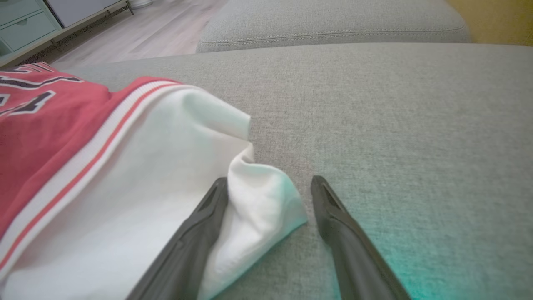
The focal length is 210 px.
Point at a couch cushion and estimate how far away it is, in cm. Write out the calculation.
Location: (254, 23)
Edge pixels: (206, 26), (460, 16)
Span in the image = √((460 − 206)² + (26 − 16)²) = 254 px
True span ≈ 48.2 cm
Depth = focal length × true span / span in the image = 210 × 48.2 / 254 = 39.9 cm
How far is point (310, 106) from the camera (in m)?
0.145
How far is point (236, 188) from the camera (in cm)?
9.5
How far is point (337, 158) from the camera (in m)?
0.113
